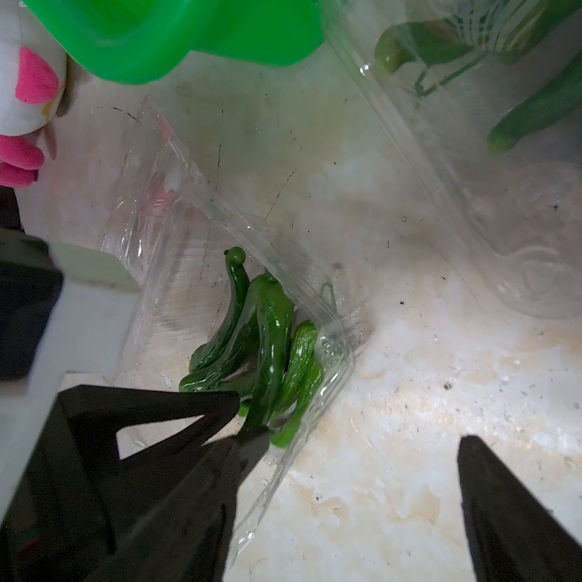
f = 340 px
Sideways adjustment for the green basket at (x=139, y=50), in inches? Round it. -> left 3 in
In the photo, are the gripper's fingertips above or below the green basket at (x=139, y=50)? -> below
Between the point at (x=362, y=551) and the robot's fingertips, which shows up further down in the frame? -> the point at (x=362, y=551)
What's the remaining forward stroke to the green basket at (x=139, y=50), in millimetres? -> 75 mm
